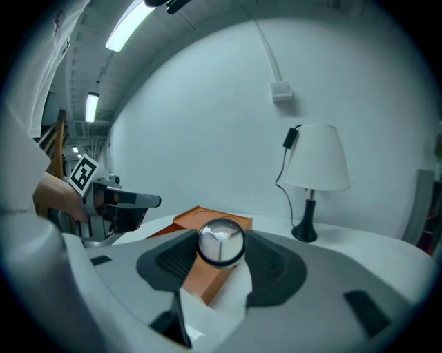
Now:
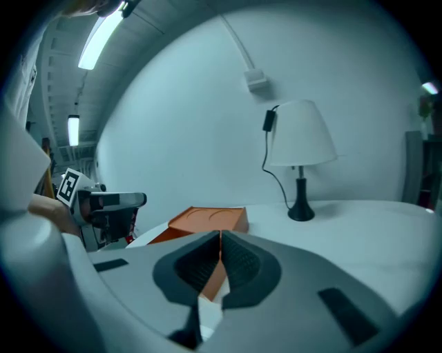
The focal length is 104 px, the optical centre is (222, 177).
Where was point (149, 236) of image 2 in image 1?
[152, 228]
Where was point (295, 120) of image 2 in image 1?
[316, 143]
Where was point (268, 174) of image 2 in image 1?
[280, 189]
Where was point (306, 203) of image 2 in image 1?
[311, 225]
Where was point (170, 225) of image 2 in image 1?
[174, 221]
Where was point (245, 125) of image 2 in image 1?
[264, 137]
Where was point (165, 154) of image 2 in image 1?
[180, 150]
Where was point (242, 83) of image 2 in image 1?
[267, 93]
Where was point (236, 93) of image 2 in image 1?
[260, 103]
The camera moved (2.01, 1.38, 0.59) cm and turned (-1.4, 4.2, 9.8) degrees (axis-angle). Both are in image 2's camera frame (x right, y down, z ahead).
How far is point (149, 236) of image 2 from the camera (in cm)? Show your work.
Same point in image 1: (152, 228)
Lens distortion: too large to triangulate
Depth ≈ 38.0 cm
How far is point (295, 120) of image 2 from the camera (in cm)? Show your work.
Same point in image 1: (316, 143)
Lens distortion: too large to triangulate
Depth ≈ 21.0 cm
